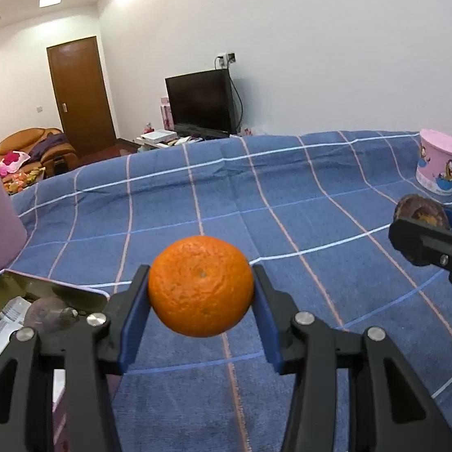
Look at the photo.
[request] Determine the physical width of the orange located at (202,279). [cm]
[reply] 4.4 cm
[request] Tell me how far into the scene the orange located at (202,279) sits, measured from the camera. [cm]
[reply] 9.4 cm
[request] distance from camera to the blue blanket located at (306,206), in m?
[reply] 0.299 m
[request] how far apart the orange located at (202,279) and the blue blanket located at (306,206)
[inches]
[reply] 9.7 in
